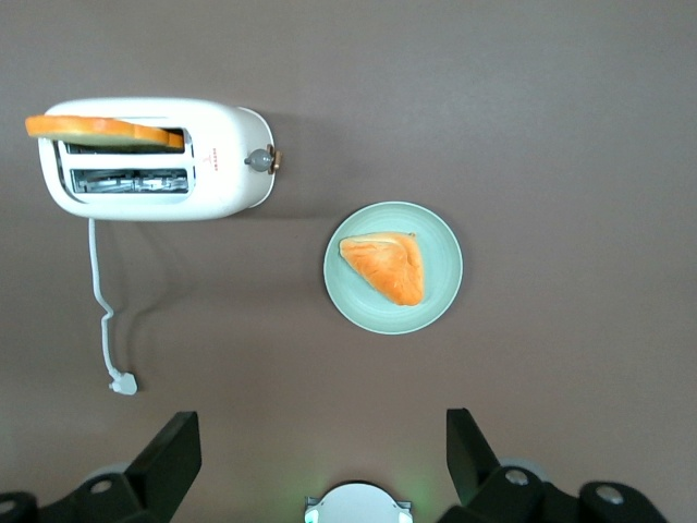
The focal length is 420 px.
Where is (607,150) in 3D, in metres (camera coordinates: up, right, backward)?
(0.155, 0.353, -0.578)

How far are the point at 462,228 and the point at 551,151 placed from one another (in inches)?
6.29

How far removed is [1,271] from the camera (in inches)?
25.80

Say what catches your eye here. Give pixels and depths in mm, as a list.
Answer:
- toaster button (259,160): 451 mm

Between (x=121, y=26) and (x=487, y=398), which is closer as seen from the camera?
(x=121, y=26)

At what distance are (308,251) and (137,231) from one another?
261 millimetres

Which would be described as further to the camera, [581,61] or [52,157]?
[581,61]

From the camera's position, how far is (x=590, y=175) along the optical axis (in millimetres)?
587

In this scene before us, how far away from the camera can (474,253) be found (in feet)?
2.038

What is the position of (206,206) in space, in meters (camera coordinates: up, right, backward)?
(0.060, -0.158, -0.450)

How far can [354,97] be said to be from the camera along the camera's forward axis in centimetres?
57.2

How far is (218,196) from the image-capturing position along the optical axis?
446 millimetres

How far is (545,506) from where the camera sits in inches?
3.48

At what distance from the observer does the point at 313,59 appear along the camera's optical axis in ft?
1.842

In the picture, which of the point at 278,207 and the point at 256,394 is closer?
the point at 278,207

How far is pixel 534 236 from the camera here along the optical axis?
24.09 inches

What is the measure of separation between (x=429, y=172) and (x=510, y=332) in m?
0.279

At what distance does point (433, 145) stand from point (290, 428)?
0.513 m
